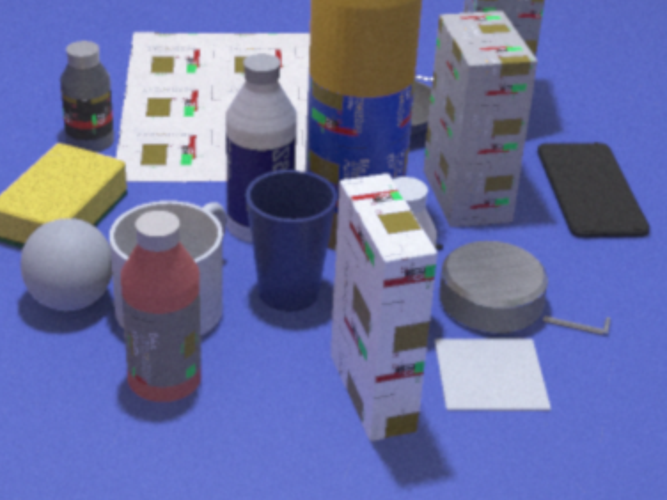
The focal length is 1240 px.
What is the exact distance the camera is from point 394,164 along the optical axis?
1033 millimetres

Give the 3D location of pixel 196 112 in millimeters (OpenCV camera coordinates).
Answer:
(-139, -139, 1250)

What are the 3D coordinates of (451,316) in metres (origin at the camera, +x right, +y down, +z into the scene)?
(0.094, 0.053, 1.005)

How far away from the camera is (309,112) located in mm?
1023

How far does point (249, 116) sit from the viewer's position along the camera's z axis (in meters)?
1.012

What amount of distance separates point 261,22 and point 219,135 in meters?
0.250

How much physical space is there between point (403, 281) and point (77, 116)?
1.541 feet

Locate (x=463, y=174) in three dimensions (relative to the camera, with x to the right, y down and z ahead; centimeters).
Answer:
(11.2, -6.5, 107.8)

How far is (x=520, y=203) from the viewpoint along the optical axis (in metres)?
1.146

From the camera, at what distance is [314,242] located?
3.162 ft

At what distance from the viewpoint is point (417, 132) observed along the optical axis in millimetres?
1204

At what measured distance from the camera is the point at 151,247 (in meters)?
0.849

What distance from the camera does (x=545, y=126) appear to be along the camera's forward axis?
125.6cm

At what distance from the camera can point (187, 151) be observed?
3.908 feet
